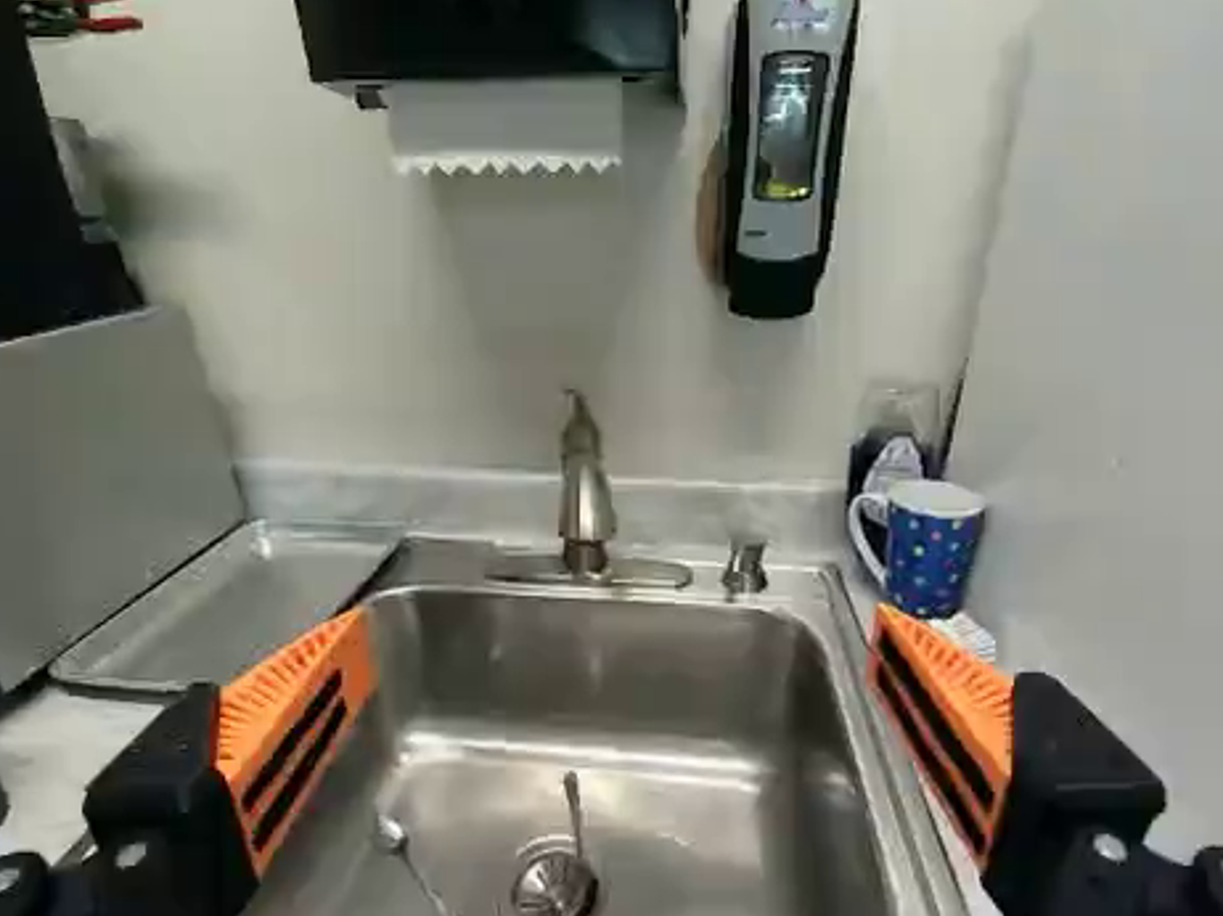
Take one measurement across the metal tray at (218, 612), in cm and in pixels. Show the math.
Real span ≈ 32.4 cm
Edges: (94, 690), (348, 532)
Span in the image = √((348 − 94)² + (690 − 532)²) = 299 px
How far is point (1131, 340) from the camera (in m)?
0.427
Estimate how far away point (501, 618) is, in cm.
76.6
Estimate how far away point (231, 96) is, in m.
0.713
